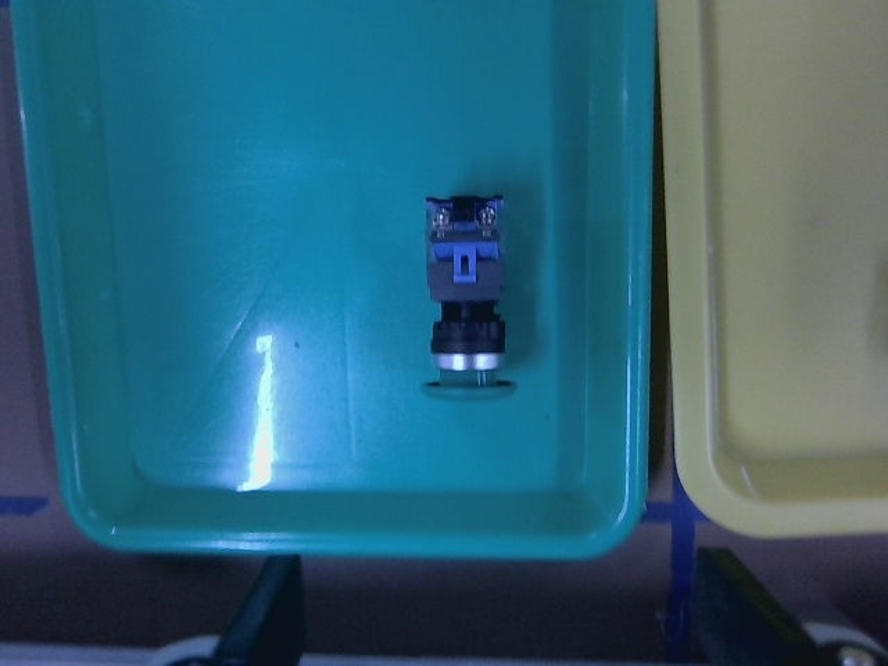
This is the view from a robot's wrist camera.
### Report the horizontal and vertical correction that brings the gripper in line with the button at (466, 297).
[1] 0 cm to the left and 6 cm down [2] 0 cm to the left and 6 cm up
2

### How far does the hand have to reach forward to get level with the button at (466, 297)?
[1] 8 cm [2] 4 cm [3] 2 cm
1

